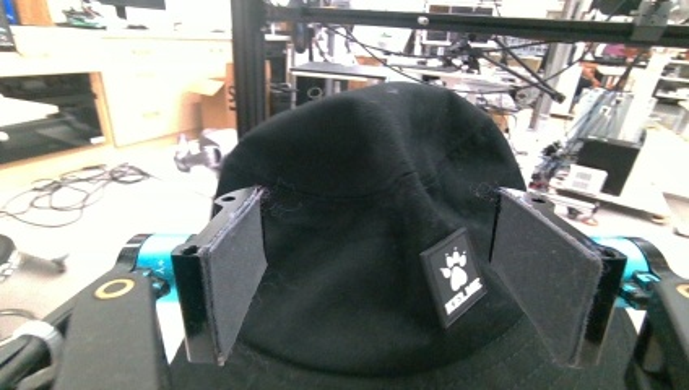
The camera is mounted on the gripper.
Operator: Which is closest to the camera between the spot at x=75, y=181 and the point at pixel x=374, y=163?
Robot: the point at pixel x=374, y=163
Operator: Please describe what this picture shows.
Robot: A black hat with a patch bearing a white paw print is positioned between the two jaws of a gripper, with a cluttered room full of equipment behind it.
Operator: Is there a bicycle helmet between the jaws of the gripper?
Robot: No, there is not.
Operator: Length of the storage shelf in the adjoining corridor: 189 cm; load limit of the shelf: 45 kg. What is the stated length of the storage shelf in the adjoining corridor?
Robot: 189 cm
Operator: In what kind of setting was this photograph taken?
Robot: It was taken in a cluttered indoor space resembling a laboratory or workshop.
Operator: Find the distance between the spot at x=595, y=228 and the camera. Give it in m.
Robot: 2.08 metres
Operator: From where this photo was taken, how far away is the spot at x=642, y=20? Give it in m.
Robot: 0.68 metres
